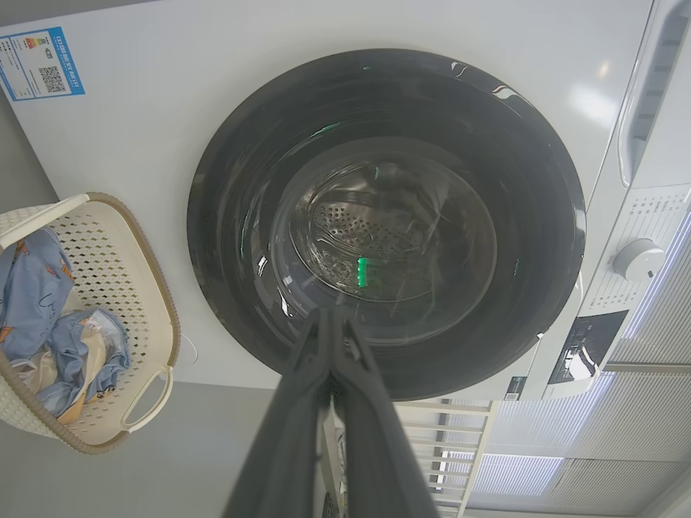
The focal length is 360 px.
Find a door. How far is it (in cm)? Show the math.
Pixel: (240, 166)
Edge pixels: (194, 177), (581, 264)
Size in pixels = √((581 - 194)² + (264 - 177)²) = 397 px
Actual size ≈ 45.0 cm
Distance from the camera = focal length × actual size / size in pixels = 360 × 45.0 / 397 = 40.8 cm
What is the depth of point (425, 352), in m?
0.520
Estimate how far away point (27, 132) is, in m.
0.416
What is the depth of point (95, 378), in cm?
46.7
